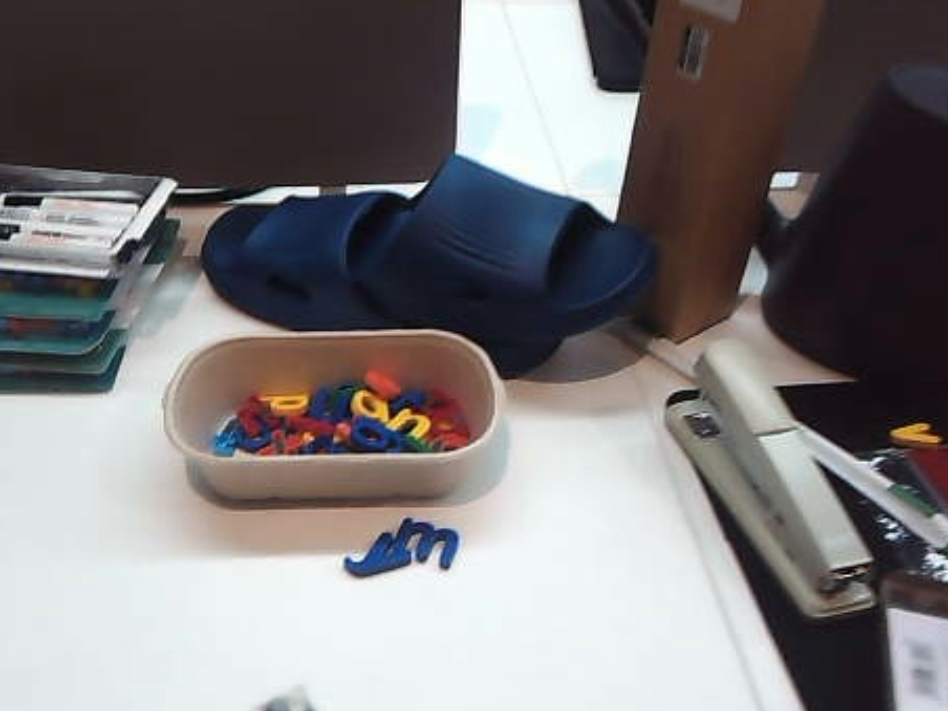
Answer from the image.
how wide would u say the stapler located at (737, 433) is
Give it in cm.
5.3 centimeters
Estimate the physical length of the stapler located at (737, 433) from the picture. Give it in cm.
14.9 centimeters
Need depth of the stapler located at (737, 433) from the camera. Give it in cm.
52.7 centimeters
